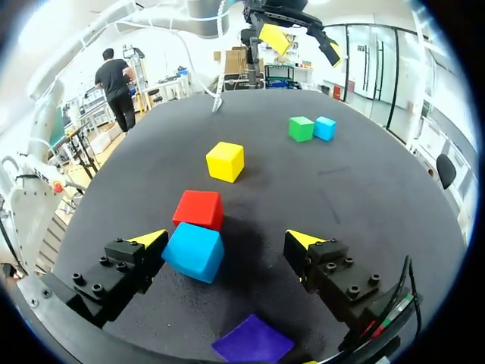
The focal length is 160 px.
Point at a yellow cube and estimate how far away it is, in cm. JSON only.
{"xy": [224, 158], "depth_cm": 15.6}
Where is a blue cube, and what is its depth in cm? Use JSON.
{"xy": [323, 130], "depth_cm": 22.3}
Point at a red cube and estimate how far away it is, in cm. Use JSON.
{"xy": [199, 208], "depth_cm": 11.2}
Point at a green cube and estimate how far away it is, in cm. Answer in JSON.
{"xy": [300, 130], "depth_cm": 21.8}
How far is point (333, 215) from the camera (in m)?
0.127
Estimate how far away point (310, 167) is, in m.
0.183
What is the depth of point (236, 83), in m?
3.154
